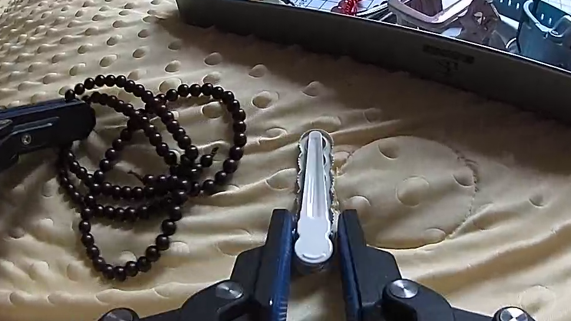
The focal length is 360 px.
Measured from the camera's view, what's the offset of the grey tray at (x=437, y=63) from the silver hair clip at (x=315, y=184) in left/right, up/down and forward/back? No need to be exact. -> Right 54 mm, up 48 mm, forward 27 mm.
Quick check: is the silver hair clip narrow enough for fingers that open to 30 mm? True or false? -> True.
